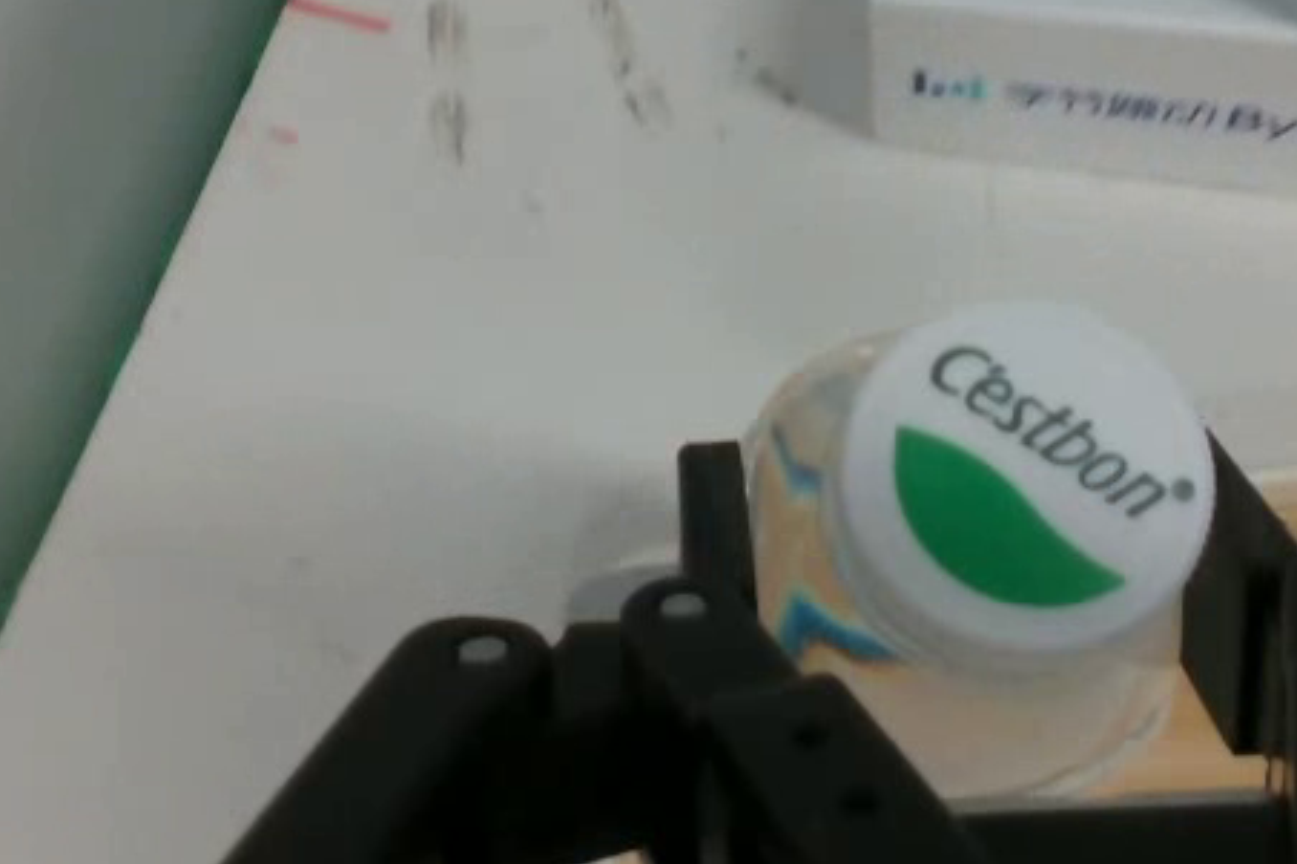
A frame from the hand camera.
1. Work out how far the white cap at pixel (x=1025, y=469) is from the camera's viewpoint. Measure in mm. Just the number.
167
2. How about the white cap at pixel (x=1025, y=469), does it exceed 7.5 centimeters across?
nope
